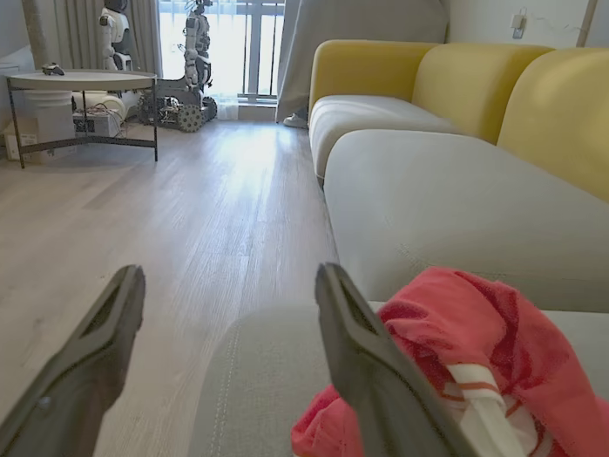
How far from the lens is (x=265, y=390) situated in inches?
16.30

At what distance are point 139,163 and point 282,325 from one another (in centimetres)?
206.2

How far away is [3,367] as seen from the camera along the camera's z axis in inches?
32.45

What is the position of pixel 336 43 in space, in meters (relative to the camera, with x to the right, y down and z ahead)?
(0.205, -1.202, 2.850)

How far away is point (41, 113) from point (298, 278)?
5.721ft

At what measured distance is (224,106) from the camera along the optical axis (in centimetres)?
373.7

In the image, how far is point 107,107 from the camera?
2.864 m

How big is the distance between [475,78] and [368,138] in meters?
0.691

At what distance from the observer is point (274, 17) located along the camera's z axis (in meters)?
3.711

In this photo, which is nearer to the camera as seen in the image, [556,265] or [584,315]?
[584,315]

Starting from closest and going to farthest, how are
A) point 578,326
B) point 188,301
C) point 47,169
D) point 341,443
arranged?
point 341,443
point 578,326
point 188,301
point 47,169

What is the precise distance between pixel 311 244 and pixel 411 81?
1.726 meters

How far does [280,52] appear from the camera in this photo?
3513 mm

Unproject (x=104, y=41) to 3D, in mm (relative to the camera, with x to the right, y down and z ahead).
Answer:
(-1520, -1431, 3054)

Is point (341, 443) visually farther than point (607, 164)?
No

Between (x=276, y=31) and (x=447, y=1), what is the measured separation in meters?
1.350

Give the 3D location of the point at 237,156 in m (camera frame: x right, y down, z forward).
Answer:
(-0.398, -0.424, 2.542)

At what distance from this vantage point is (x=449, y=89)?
2.182 m

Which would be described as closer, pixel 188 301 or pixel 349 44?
pixel 188 301

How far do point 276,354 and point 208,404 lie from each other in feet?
0.280

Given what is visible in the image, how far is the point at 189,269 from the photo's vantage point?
1276 millimetres

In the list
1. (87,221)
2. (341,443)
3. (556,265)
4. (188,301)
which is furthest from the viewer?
(87,221)

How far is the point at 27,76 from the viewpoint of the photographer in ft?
6.513
